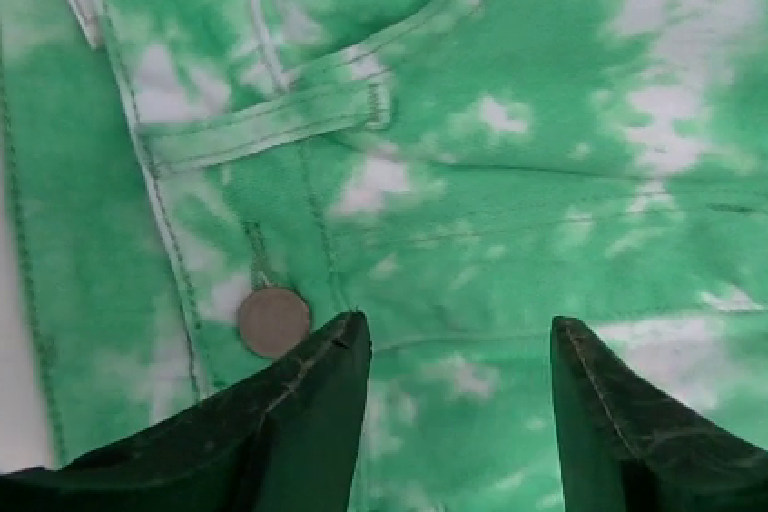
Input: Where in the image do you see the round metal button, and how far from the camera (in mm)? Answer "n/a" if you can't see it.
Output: [271, 322], 183mm
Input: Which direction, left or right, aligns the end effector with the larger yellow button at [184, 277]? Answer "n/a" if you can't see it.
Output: n/a
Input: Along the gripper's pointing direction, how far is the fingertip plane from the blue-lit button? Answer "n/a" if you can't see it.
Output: n/a
